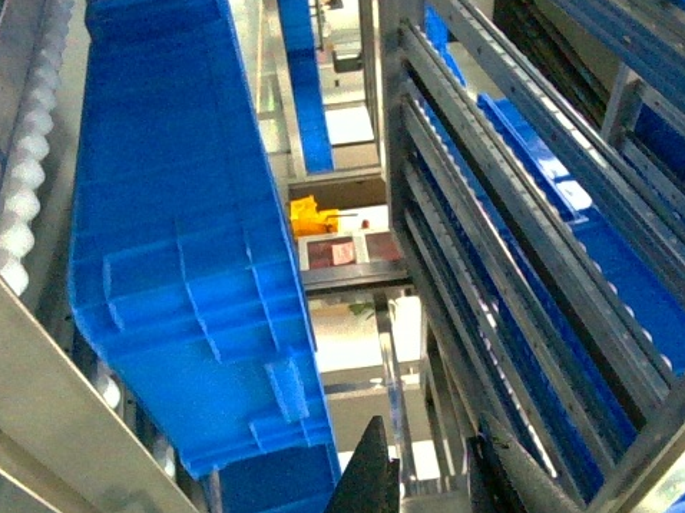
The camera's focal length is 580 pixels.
| front-most of pixel (668, 287), pixel (268, 361) | pixel (268, 361) |
| pixel (400, 49) z-depth | 45 inches |
| pixel (73, 242) z distance from camera | 16 inches |
| camera range to pixel (99, 426) | 15 inches |
| pixel (268, 361) to pixel (668, 287) straight line | 16 inches |
